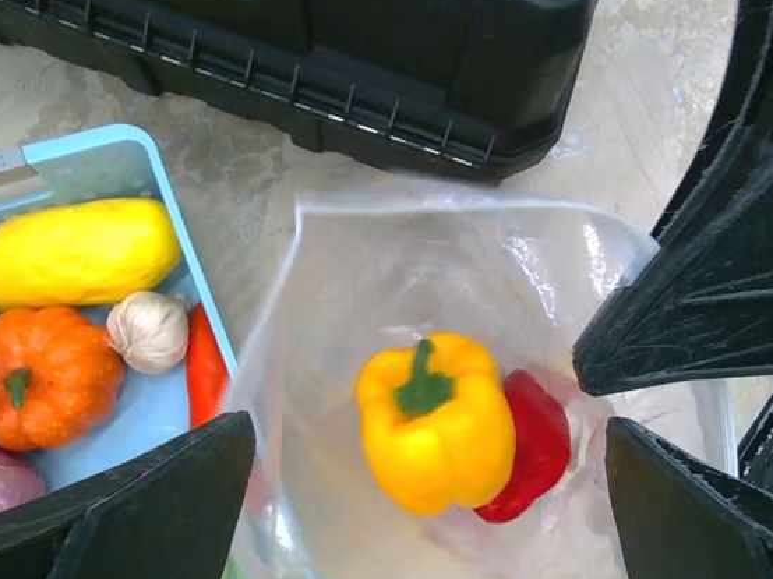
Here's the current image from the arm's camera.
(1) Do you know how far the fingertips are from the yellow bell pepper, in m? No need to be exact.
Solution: About 0.12 m straight-line.
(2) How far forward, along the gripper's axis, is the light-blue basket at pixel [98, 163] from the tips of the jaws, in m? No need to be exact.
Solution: Estimated 0.21 m.
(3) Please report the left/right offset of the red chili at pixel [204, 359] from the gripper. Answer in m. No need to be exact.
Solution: My estimate is 0.15 m to the left.
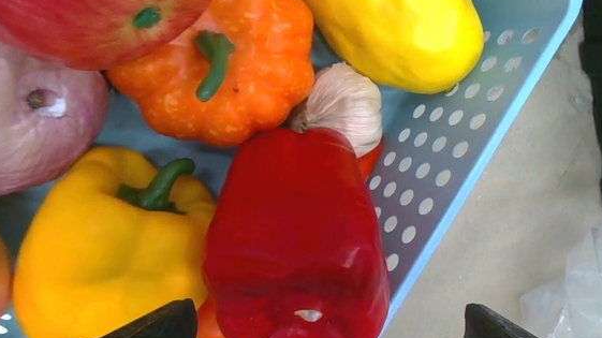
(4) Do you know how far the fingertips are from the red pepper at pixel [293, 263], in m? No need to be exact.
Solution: About 0.02 m straight-line.
